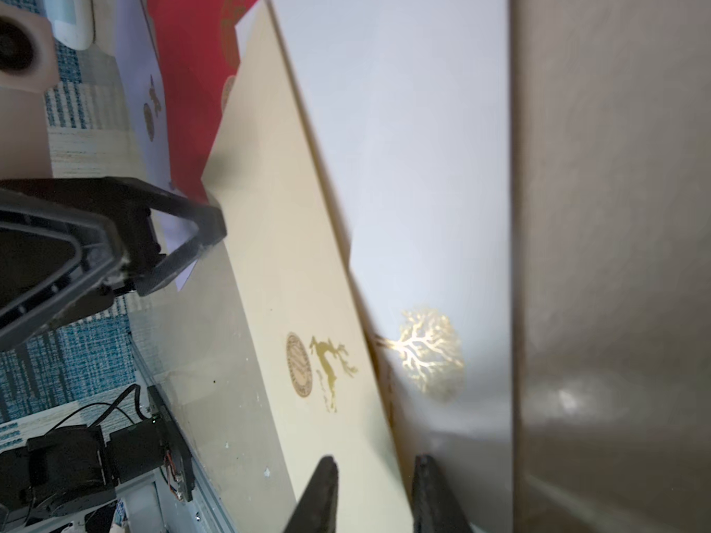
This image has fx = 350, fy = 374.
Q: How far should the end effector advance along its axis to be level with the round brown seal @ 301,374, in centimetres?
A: Approximately 5.7 centimetres
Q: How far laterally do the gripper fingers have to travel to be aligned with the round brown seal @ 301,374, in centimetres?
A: Left: 3.2 centimetres
